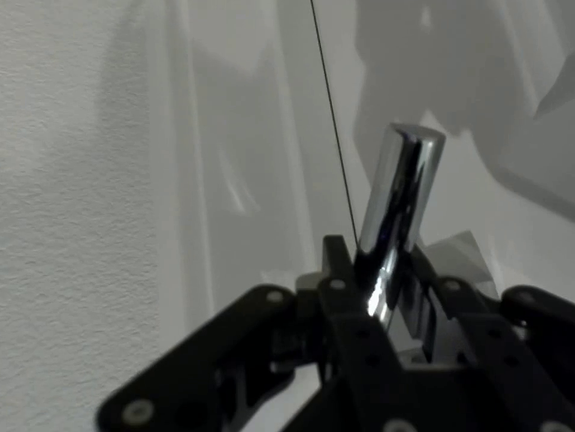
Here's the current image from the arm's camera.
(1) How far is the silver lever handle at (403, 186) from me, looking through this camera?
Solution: 13.6 centimeters.
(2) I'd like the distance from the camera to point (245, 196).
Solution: 25.8 centimeters.
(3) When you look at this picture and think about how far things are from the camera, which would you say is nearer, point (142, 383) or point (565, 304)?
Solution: Point (142, 383).
